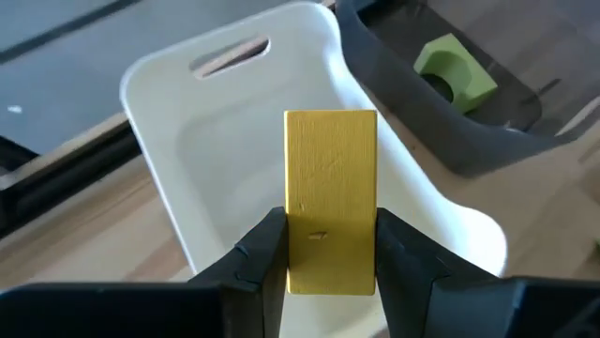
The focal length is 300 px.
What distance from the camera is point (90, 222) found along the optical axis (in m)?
0.22

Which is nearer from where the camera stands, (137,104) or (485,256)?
(485,256)

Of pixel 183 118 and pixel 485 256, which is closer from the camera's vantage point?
pixel 485 256

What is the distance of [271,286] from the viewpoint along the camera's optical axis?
0.07 metres

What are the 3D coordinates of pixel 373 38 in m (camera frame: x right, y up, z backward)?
(0.053, 0.099, -0.224)

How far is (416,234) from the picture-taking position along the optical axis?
0.09 meters

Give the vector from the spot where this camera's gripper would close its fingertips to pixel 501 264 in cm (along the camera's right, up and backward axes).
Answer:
(8.4, -2.4, -3.2)

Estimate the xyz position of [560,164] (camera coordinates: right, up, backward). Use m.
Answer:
(0.220, 0.006, -0.257)

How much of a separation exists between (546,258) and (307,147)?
0.774 feet

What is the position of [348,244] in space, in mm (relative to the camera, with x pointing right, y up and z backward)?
(15, -23, -96)

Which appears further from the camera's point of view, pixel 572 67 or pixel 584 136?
pixel 572 67

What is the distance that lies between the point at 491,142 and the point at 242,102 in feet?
0.61

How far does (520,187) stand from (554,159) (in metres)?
0.05

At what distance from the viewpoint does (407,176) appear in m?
0.20

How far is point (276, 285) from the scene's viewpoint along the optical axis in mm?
80

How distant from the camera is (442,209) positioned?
0.18 metres

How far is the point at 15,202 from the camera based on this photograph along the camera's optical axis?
0.21 metres

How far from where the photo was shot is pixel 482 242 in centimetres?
15.1

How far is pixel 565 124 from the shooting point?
0.889 ft

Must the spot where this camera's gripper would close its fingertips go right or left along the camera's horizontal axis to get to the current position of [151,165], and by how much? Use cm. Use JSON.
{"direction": "left", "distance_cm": 8.6}

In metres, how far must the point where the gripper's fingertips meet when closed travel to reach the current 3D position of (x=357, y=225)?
0.02

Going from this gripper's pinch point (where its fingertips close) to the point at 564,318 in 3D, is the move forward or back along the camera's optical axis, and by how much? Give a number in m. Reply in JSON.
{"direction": "back", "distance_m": 0.072}

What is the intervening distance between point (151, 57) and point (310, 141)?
13.0 cm

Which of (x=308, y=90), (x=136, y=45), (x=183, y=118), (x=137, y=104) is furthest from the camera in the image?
(x=136, y=45)

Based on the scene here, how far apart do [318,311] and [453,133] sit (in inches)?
6.15

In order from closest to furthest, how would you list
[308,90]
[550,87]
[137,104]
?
[137,104]
[308,90]
[550,87]

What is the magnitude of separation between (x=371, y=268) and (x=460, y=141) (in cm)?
16.0
